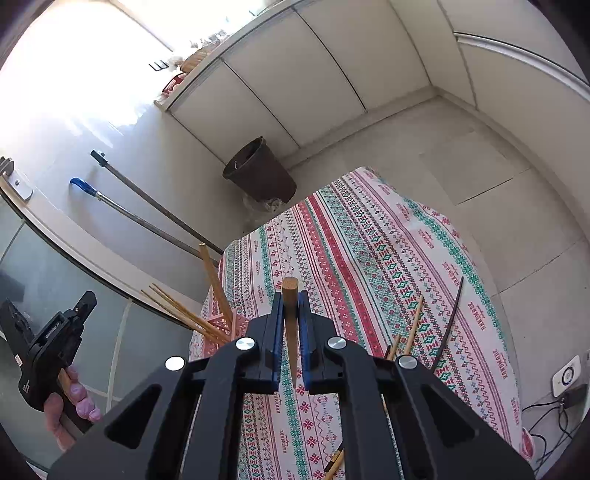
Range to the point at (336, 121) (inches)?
39.9 inches.
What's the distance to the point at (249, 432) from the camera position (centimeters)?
Depth: 28.3 centimeters.
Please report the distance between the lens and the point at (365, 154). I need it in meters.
Looks like 0.942 meters.
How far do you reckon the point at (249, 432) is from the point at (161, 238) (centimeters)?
65.2 centimeters
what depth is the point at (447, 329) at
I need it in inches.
Roughly 8.4 inches from the viewpoint.
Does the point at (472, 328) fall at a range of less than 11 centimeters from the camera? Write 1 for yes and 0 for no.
0
